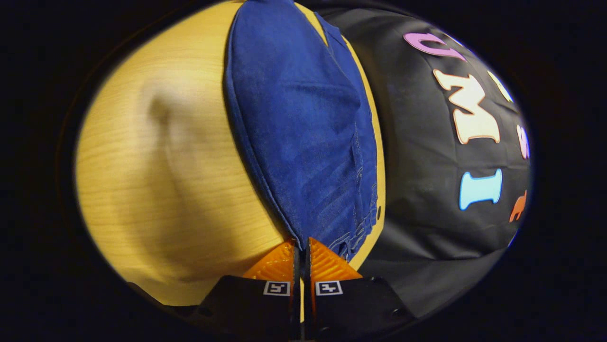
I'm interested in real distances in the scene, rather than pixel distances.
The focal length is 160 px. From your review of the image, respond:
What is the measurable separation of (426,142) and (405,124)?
0.12m

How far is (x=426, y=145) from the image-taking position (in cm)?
43.0

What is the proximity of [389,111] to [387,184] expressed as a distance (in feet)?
1.15

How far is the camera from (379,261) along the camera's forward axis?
0.60 m

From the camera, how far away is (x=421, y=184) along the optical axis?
47.7 cm

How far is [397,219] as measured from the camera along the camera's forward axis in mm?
577

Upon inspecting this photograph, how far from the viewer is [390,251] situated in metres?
0.60

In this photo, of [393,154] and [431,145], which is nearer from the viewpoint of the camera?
[431,145]

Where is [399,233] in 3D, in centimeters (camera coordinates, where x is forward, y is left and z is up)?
(57.4, -45.8, -32.0)

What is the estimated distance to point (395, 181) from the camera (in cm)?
55.9

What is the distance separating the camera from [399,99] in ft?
1.44

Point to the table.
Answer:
(166, 166)

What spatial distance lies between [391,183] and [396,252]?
1.394 feet

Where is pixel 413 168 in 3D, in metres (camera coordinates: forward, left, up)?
(0.492, -0.435, 0.026)

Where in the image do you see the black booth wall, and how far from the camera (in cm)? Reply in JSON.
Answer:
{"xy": [427, 142], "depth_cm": 42.4}

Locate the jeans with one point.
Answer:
(303, 128)

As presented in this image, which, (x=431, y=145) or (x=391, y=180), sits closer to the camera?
(x=431, y=145)

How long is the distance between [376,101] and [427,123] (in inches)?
9.22

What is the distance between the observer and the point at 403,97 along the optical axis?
42.4 centimetres
